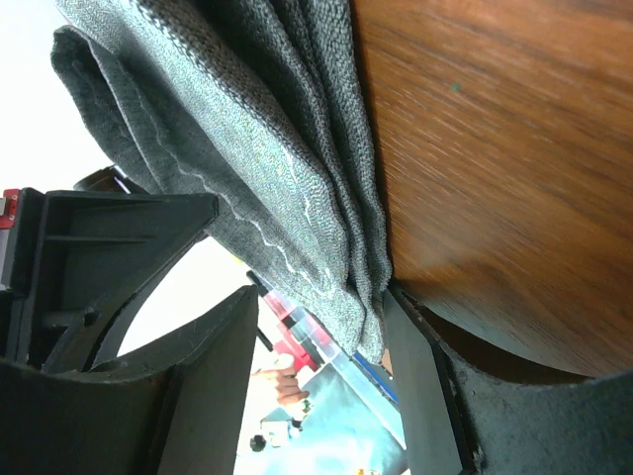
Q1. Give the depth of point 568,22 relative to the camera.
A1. Approximately 3.9 centimetres

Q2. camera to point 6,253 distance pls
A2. Approximately 17.0 centimetres

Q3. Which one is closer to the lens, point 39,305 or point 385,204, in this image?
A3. Point 385,204

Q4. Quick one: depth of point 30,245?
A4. Approximately 17.7 centimetres

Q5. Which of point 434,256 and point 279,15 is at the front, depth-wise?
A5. Point 279,15

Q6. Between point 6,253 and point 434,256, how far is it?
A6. Approximately 18.2 centimetres

